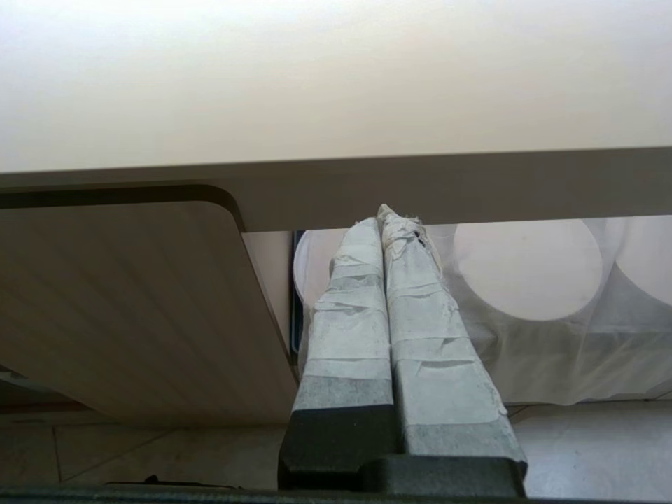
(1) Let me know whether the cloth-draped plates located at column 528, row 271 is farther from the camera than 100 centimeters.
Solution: no
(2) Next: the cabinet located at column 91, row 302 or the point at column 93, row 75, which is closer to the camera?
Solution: the point at column 93, row 75
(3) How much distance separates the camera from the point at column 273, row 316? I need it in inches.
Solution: 20.7 inches
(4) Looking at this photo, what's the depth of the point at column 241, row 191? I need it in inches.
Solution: 13.4 inches
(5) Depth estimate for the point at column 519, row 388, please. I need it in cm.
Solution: 79.5 centimeters
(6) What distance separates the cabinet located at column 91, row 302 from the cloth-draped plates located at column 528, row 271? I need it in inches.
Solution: 23.6 inches
